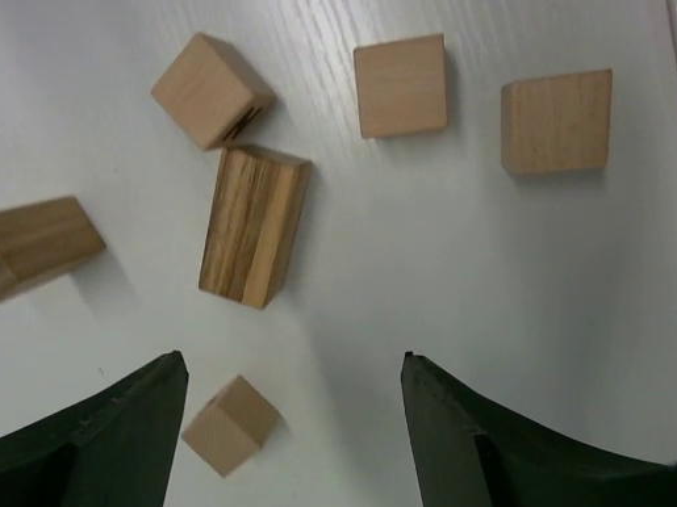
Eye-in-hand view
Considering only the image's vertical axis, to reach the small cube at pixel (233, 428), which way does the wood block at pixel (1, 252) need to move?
Down.
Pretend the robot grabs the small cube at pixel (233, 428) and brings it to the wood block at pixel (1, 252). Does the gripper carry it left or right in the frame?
Left.
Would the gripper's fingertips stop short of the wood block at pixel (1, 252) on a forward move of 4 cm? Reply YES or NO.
YES.
